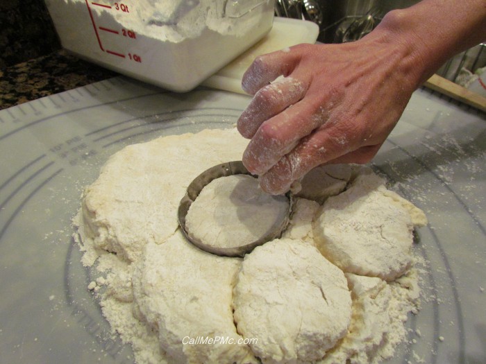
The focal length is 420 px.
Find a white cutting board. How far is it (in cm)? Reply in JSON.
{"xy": [265, 46], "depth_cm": 42.8}
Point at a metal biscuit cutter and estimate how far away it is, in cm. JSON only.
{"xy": [196, 193], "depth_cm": 27.1}
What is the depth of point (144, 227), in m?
0.252
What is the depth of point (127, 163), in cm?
28.6
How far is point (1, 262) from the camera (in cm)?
25.7
